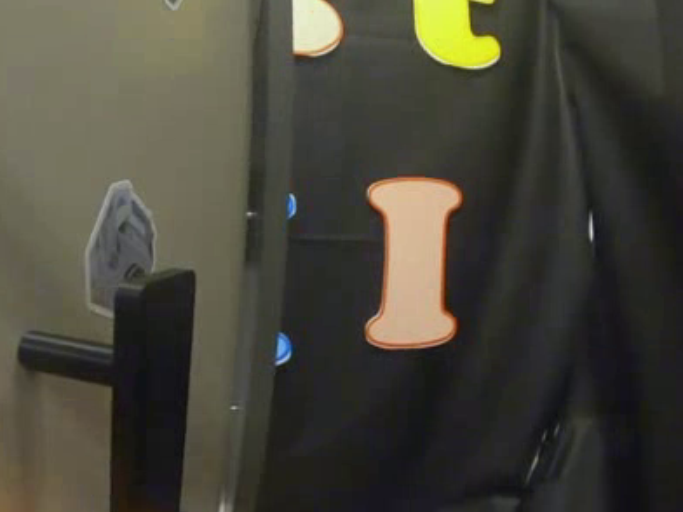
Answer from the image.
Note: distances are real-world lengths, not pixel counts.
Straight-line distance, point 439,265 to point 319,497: 46.0cm.
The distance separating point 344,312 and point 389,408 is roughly 19.1cm.
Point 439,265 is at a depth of 87.3cm.
